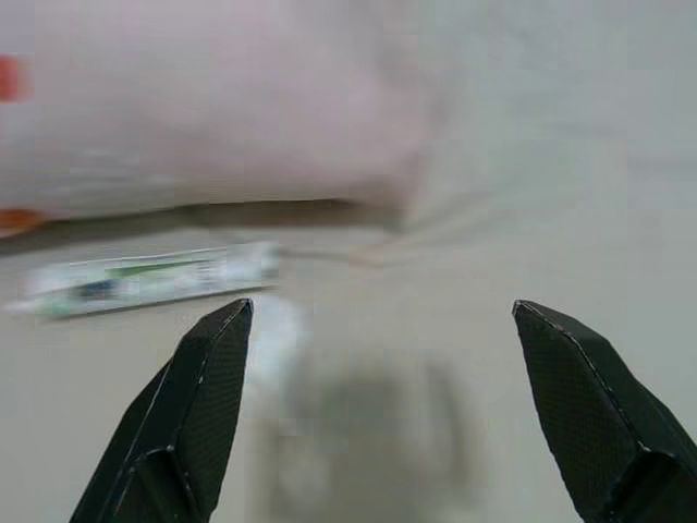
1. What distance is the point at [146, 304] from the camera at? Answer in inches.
Approximately 9.7 inches.
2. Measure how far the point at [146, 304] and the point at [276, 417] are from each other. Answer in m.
Approximately 0.099 metres.
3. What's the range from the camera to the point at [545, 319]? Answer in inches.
Approximately 3.8 inches.
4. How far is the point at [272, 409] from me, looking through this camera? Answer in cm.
Approximately 21.4 centimetres.
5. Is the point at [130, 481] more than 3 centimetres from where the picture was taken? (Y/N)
Y.
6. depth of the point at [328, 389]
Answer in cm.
Approximately 22.3 centimetres.
